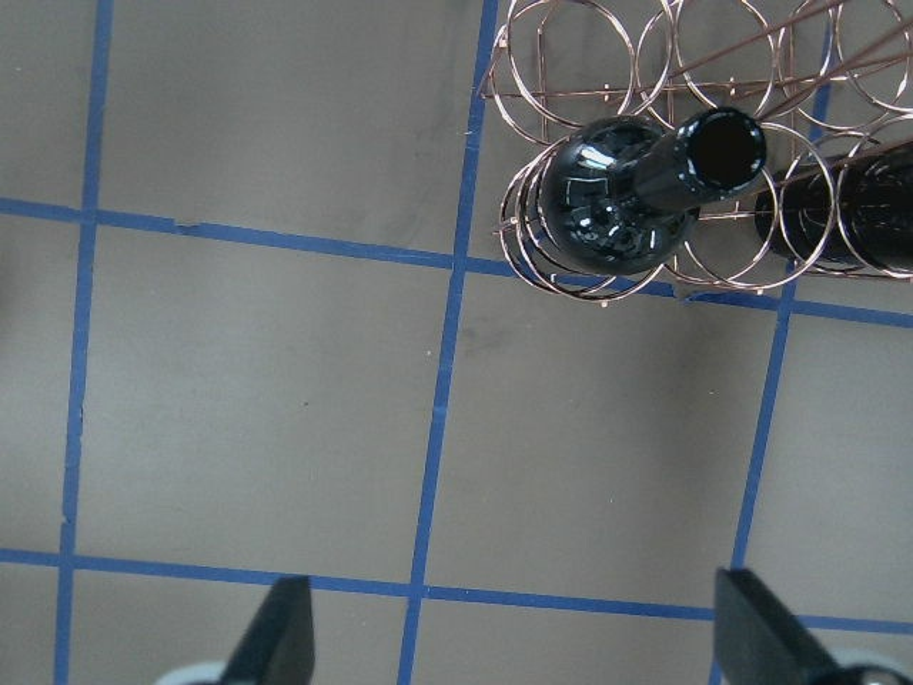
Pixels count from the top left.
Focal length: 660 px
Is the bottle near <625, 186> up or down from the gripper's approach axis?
up
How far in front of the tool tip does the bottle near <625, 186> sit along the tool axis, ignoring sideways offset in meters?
0.114
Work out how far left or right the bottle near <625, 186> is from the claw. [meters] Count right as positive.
0.054
